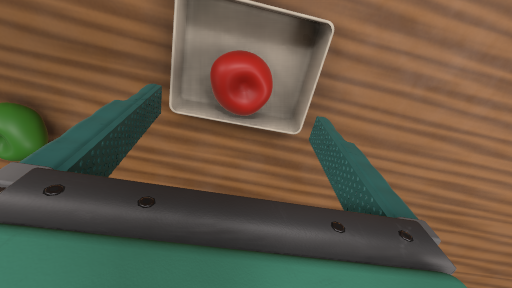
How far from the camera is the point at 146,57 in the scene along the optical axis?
30.1 centimetres

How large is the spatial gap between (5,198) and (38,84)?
34.2 centimetres

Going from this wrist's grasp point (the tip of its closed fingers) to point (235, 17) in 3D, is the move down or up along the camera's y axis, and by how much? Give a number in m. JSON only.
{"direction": "up", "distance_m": 0.121}

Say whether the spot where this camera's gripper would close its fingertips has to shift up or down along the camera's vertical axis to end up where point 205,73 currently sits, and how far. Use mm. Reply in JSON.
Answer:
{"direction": "up", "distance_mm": 65}

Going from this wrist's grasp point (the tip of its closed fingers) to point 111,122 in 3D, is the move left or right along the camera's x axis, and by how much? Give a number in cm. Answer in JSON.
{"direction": "left", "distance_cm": 6.1}

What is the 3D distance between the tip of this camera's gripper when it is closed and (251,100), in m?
0.07

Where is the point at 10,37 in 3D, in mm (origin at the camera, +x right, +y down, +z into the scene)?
(-286, -124, 284)

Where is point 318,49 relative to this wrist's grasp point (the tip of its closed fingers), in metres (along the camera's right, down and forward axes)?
(0.085, -0.084, 0.074)

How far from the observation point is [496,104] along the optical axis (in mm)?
350

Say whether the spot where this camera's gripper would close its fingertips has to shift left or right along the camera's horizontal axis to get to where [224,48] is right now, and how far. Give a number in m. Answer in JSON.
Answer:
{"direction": "left", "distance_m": 0.025}

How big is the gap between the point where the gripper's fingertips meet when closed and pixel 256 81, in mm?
76

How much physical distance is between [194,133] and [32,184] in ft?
0.95

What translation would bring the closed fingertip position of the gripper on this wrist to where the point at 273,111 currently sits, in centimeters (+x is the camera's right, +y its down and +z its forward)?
(3.8, -2.0, 13.1)

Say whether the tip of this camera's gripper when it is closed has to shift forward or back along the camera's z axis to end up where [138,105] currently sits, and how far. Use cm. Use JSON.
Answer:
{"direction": "back", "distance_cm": 5.6}

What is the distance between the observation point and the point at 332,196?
0.42 meters

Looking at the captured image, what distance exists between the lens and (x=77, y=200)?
65 millimetres

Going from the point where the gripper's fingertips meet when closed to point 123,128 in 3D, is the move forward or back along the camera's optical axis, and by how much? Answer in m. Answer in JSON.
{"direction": "back", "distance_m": 0.076}

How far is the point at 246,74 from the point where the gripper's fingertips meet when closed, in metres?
0.07

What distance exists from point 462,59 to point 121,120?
401 millimetres

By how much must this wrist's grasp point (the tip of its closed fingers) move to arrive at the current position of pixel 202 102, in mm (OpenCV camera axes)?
(-58, -30, 117)
